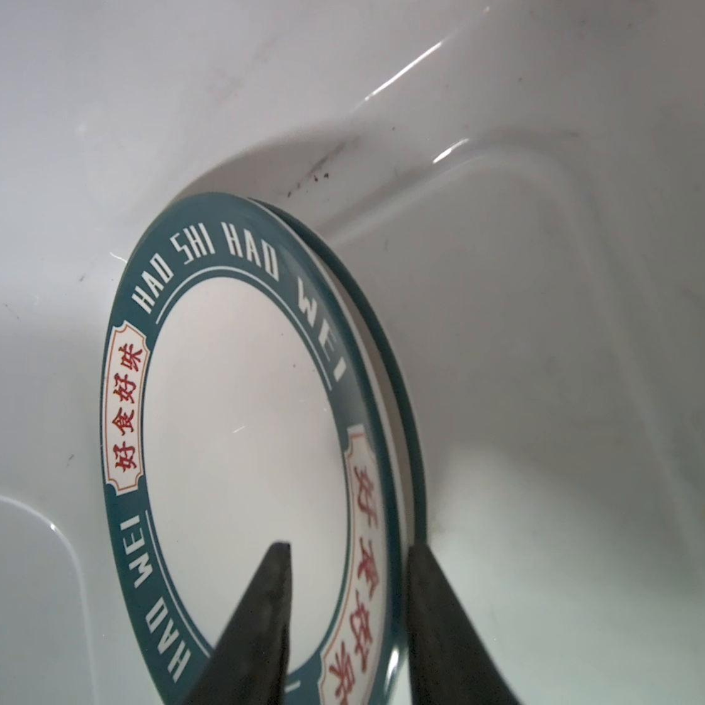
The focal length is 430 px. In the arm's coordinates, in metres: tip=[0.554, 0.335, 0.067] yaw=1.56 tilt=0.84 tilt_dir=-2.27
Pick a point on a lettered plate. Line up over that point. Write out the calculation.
Lettered plate: pixel (259, 430)
Where the gripper would land: (369, 546)
Offset right in the picture ≈ -0.057 m
Offset up in the picture ≈ 0.016 m
Picture right, in the arm's axes = (cos(yaw), sin(yaw)) = (cos(1.56), sin(1.56)) = (0.011, 1.000)
Picture up, in the arm's axes = (-sin(yaw), cos(yaw)) = (-1.000, 0.011)
Move = offset right × picture right + offset up × picture up = -0.057 × (0.011, 1.000) + 0.016 × (-1.000, 0.011) = (-0.017, -0.057) m
Target = tip + move = (0.554, 0.335) + (-0.017, -0.057) = (0.537, 0.278) m
Distance to move = √((-0.017)² + (-0.057)²) = 0.059 m
Lined up before the move (within 0.02 m)? 0.059 ≥ 0.02, so no
